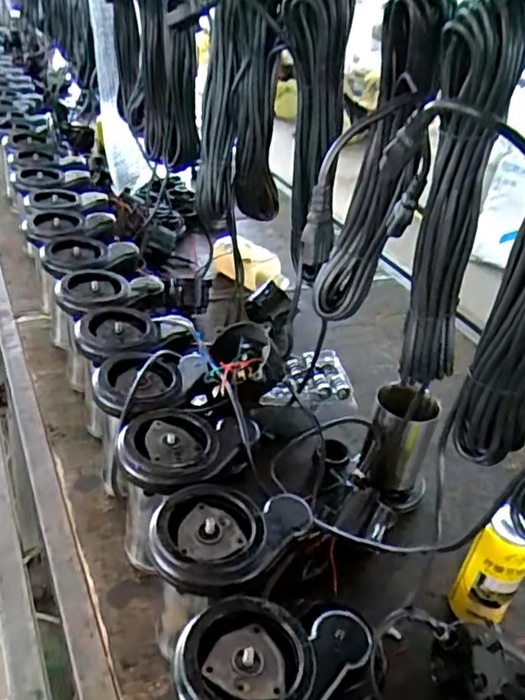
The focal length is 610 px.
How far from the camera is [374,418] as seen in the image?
0.893m

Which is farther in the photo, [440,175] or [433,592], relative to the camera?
[433,592]

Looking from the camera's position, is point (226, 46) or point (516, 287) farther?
point (226, 46)

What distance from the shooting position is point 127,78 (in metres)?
1.606

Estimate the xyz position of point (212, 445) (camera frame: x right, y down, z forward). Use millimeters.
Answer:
(-58, 111, 708)

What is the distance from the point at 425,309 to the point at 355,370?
2.294 feet

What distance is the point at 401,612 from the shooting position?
0.640 m

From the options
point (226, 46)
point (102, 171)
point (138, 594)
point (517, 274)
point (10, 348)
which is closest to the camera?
point (517, 274)

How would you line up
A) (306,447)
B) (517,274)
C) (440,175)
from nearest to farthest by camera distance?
(517,274) < (440,175) < (306,447)

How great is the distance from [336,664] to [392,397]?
1.417 feet

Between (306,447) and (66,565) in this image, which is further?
(306,447)

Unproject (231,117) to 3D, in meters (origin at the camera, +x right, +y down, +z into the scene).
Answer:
(-0.046, -0.344, 0.902)

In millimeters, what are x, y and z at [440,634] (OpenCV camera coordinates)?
(191, 306, 657)

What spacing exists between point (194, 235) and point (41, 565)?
35.74 inches

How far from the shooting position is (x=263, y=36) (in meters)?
0.851

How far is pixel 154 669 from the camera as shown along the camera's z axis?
66.9 centimetres

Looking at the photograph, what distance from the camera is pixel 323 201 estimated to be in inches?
19.96

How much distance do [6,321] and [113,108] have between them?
60.3 cm

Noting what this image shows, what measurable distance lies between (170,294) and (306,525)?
0.708 meters

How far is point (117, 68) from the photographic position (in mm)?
1594

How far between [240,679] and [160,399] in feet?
1.198

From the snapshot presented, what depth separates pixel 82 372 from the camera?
113.0 centimetres

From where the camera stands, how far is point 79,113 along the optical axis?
209.6 centimetres
